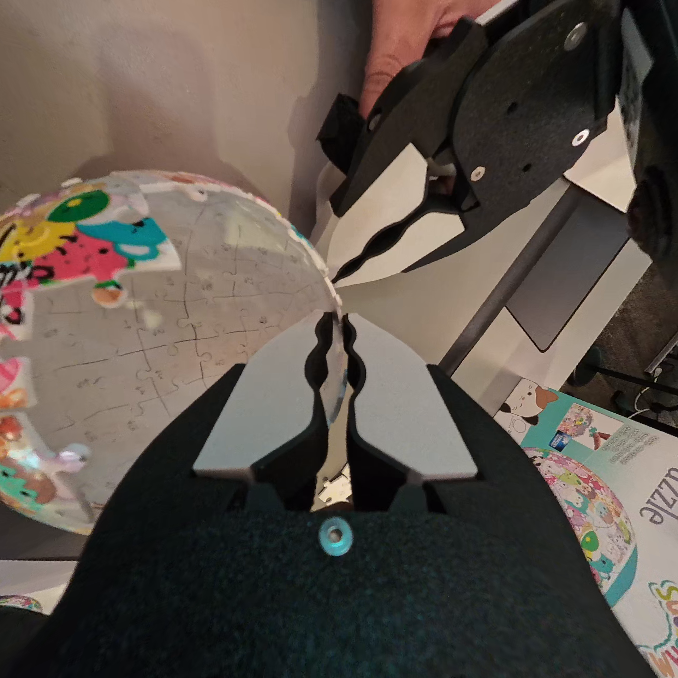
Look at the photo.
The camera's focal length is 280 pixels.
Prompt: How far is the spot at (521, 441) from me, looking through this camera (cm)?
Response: Around 27.9 cm.

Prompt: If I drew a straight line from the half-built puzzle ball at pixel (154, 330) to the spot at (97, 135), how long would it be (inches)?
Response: I get 4.2 in.

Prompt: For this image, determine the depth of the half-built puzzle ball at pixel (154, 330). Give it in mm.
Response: Looks like 126 mm.

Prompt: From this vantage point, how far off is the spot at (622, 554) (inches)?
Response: 7.7 in.

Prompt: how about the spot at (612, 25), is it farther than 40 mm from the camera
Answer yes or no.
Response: Yes

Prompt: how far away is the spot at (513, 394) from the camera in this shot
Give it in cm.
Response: 31.0 cm from the camera.

